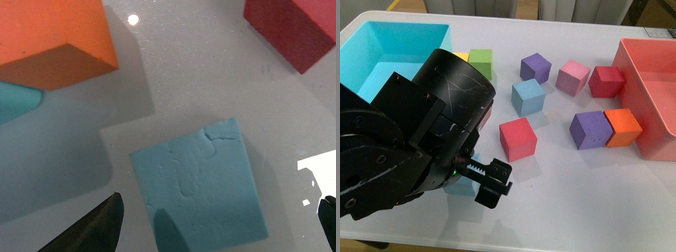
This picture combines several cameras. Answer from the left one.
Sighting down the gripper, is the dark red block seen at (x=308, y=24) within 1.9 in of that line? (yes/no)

no

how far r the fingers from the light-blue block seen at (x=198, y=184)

0.9 in

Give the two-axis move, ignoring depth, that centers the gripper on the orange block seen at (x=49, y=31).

3.5 in left and 2.4 in up

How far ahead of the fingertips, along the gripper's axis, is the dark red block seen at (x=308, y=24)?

2.3 in

